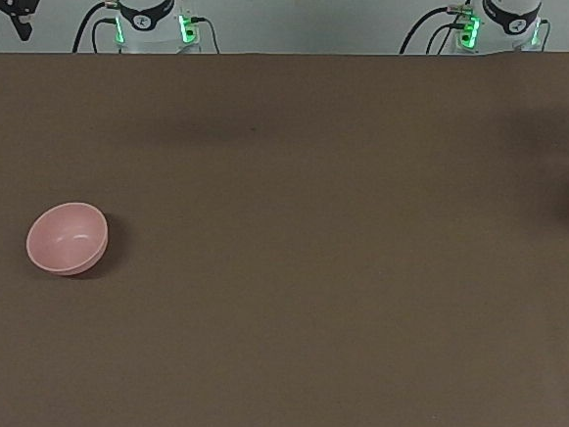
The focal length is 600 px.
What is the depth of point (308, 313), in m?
0.912
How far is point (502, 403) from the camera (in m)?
0.840
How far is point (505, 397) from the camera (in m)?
0.844
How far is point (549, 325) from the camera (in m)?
0.906
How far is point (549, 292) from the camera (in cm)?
93.9
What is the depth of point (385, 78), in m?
1.210
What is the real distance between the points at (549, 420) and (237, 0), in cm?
152.0
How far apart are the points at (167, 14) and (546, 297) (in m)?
0.947
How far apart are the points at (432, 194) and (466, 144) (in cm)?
13.3
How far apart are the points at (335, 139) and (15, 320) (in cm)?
60.0
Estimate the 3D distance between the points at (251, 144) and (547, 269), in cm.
55.0
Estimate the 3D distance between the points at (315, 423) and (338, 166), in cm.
43.6
